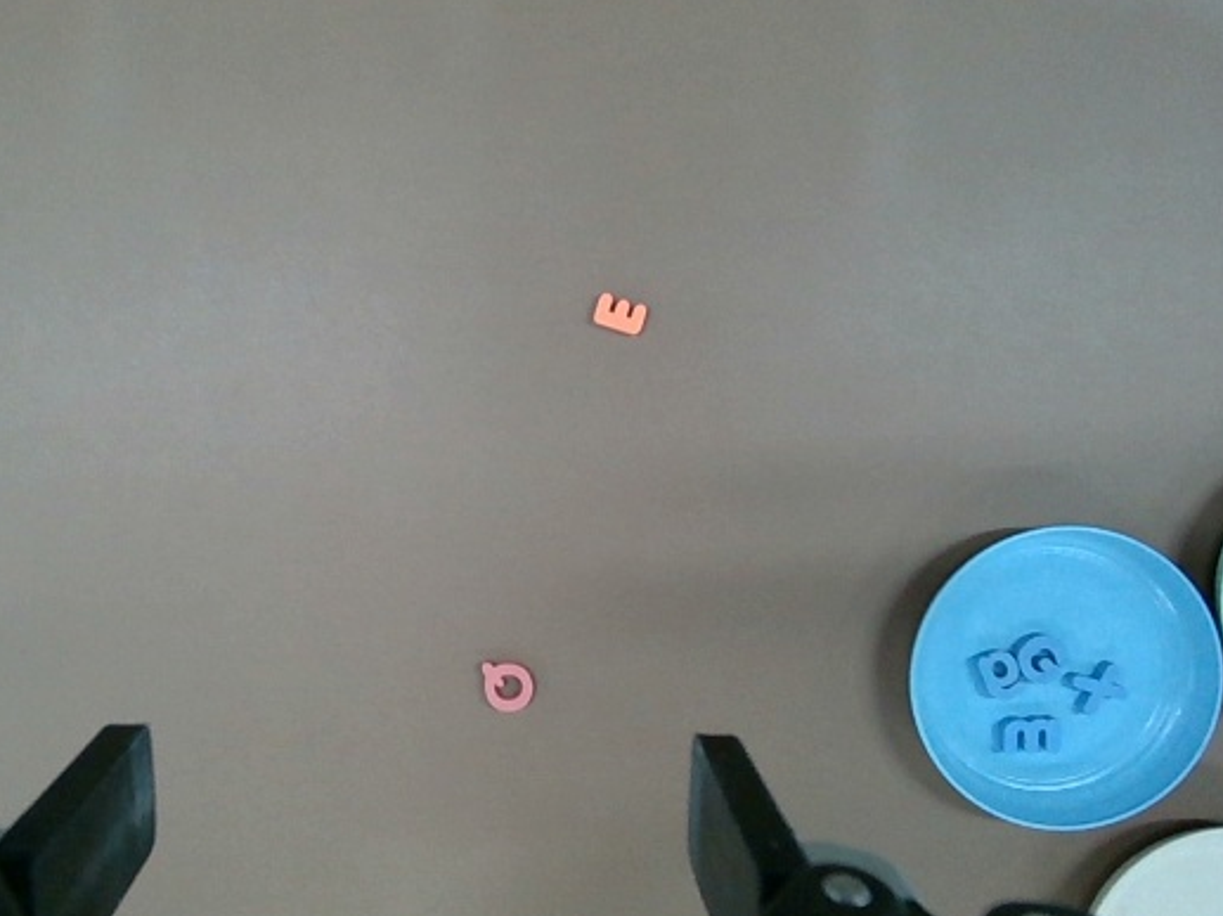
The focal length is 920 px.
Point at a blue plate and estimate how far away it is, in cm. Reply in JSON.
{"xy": [1070, 659], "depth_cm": 60.2}
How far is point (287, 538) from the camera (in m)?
0.62
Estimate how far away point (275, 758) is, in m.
0.63
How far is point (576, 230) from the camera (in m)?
0.61
